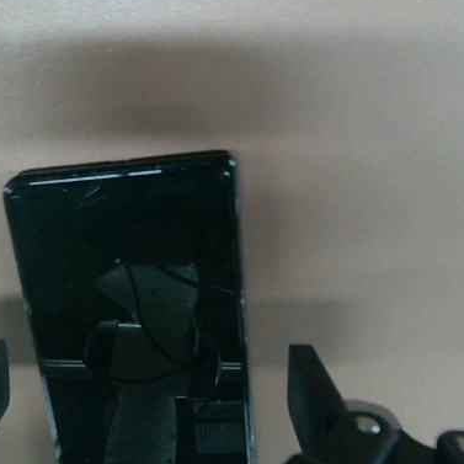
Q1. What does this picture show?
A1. A glossy black rectangular object that looks like a smartphone lies on a plain light brown surface, with dark gripper parts at the edges of the view.

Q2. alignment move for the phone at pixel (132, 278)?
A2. Left 1 cm, then up 3 cm.

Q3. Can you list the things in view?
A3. There is a shiny black phone-like slab, a plain brownish surface under it, and parts of a black gripper.

